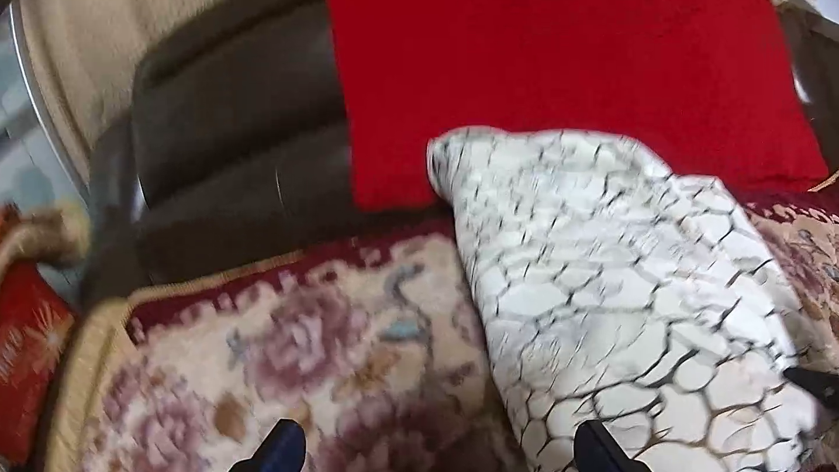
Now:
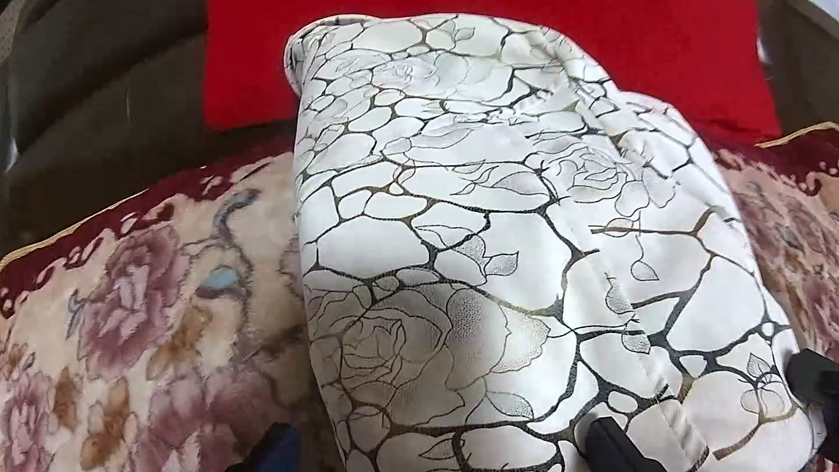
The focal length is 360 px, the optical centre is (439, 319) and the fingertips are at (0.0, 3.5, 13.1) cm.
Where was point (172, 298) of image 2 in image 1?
[352, 342]
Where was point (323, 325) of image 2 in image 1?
[505, 350]
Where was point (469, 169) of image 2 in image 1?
[586, 247]
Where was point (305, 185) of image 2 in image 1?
[478, 264]
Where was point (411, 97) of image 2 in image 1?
[542, 201]
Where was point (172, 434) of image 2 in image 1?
[359, 441]
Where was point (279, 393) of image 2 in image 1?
[461, 408]
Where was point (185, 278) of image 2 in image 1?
[364, 328]
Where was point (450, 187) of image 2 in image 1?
[576, 257]
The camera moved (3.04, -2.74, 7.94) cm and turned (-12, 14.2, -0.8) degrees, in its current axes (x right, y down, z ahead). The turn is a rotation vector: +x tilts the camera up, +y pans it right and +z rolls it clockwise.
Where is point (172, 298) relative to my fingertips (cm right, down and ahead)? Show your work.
Same point in image 1: (352, 342)
Lens distortion: too large to triangulate
Estimated depth: about 18.0 cm
Right of the camera: about -16.8 cm
Down from the camera: about -1.3 cm
Offset = (right, down, depth) - fingertips = (-16.8, -1.3, 18.0) - (0.0, 3.5, 13.1) = (-16.8, -4.8, 4.9) cm
Between the fingers? no
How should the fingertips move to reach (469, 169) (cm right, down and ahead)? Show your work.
Same point in image 1: (586, 247)
Lens distortion: too large to triangulate
Estimated depth: about 13.5 cm
Right of the camera: about 1.2 cm
Down from the camera: about -6.0 cm
Offset = (right, down, depth) - fingertips = (1.2, -6.0, 13.5) - (0.0, 3.5, 13.1) = (1.2, -9.5, 0.4) cm
Between the fingers? no
